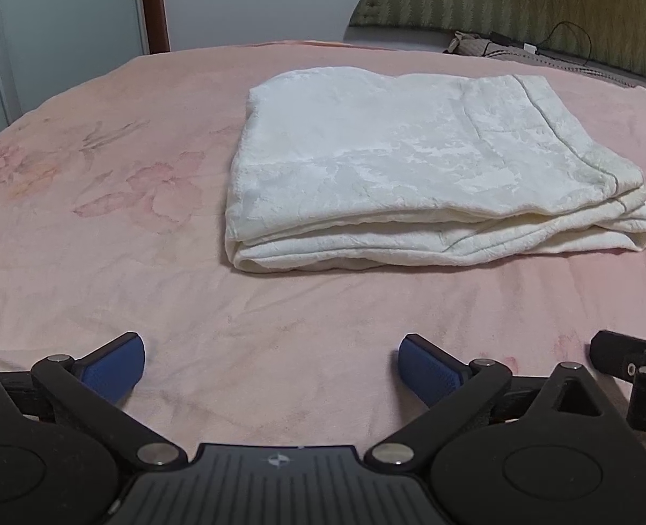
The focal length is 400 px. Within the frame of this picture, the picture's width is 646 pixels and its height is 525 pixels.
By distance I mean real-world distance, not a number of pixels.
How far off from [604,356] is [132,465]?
0.486 feet

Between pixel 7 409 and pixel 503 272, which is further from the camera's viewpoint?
pixel 503 272

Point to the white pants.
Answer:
(421, 163)

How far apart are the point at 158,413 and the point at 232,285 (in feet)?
0.218

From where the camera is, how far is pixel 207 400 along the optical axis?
125mm

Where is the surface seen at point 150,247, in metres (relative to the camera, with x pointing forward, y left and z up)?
(0.194, 0.088, 0.007)

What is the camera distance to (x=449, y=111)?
255 mm

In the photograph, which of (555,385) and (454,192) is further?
(454,192)

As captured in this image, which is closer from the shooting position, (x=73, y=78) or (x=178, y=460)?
(x=178, y=460)

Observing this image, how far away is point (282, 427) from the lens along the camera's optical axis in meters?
0.118

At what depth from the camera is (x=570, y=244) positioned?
0.561 feet

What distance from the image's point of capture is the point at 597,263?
16.9 centimetres

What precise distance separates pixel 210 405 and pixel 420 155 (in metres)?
0.160

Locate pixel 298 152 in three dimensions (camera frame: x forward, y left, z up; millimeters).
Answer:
(199, 12, 56)

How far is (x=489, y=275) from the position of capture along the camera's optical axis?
0.538 feet

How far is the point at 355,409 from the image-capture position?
0.402ft

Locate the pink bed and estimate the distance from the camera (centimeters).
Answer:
[41,217], 22.7 centimeters

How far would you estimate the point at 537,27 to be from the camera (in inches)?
50.50

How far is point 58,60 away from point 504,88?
1.159 m
